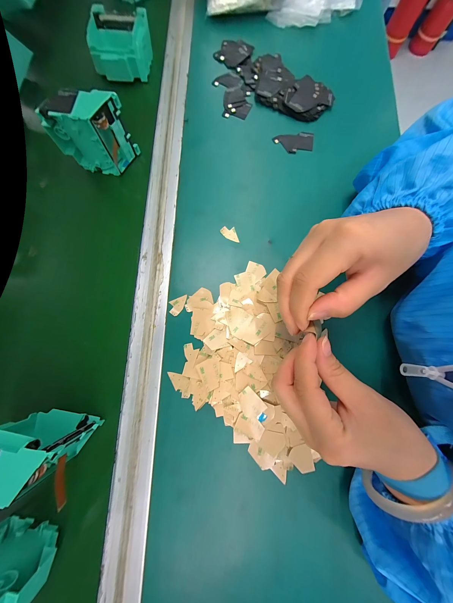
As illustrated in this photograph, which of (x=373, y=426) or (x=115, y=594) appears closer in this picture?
(x=373, y=426)

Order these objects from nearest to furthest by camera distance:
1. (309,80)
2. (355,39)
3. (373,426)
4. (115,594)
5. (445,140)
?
(373,426)
(445,140)
(115,594)
(309,80)
(355,39)

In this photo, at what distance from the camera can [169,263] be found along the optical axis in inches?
10.27

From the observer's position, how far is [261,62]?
310 mm

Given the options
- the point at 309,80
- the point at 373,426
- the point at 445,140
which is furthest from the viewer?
the point at 309,80

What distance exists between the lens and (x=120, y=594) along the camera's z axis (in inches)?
7.64

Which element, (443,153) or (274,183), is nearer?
(443,153)

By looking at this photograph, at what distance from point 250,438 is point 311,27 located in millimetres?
564

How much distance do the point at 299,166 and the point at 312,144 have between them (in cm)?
3.8

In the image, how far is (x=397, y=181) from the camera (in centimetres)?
17.9

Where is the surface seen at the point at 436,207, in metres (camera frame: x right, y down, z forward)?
(0.157, -0.070, 0.164)

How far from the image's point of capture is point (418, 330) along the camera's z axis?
7.82 inches

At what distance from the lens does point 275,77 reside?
1.001ft

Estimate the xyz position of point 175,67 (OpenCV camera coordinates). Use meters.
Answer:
(-0.076, -0.345, 0.321)

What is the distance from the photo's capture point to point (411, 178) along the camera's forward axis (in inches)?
6.82

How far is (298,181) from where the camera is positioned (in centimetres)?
28.9

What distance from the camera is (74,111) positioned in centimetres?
21.5

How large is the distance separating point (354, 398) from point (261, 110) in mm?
371

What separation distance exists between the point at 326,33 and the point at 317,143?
0.20 metres

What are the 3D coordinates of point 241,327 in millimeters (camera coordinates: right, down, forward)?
(16, 28, 235)

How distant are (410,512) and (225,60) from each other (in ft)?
1.78

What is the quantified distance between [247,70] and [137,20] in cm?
16.1

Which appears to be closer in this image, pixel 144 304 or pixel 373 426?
pixel 373 426
